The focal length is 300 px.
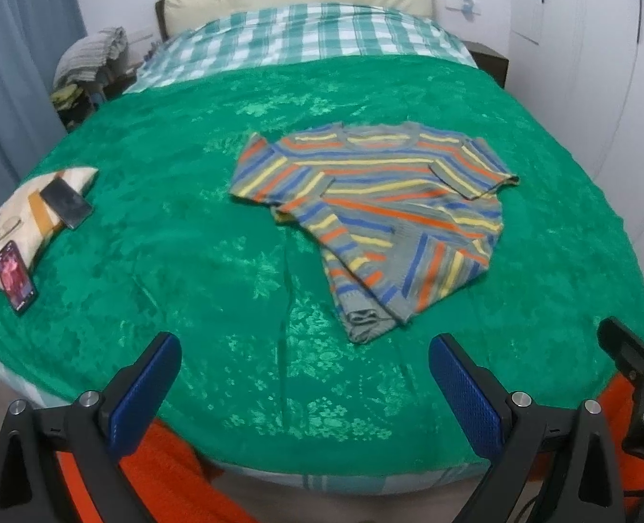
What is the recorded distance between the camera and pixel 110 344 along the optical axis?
0.305 meters

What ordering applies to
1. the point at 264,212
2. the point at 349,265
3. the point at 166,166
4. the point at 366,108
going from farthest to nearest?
the point at 366,108 > the point at 166,166 > the point at 264,212 > the point at 349,265

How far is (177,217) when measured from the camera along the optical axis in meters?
0.437

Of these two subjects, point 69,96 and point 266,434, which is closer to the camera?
point 266,434

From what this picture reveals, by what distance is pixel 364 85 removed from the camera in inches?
28.83

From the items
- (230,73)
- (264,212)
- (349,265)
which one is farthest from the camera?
(230,73)

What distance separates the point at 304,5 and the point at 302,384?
67.12 inches

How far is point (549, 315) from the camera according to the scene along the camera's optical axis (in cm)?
30.3

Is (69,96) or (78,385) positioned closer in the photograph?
(78,385)

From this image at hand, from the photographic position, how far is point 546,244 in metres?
0.368

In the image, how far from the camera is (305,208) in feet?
1.303

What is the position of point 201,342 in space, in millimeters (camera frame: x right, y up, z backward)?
(-136, -94, -311)

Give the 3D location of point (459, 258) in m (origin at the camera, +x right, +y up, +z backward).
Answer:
(0.163, 0.002, -0.327)

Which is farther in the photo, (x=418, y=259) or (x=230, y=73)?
(x=230, y=73)

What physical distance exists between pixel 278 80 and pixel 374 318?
82.4 centimetres

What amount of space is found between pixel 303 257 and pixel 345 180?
0.169 m

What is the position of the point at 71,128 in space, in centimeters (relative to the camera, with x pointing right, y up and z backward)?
(-161.3, 85.1, -126.5)

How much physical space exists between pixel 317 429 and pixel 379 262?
20.3cm

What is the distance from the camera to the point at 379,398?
0.894 ft

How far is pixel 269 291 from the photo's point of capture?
0.349 meters

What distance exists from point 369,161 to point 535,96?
1.631 metres

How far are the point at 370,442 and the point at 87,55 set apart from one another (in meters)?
2.357

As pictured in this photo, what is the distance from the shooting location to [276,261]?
0.375 meters
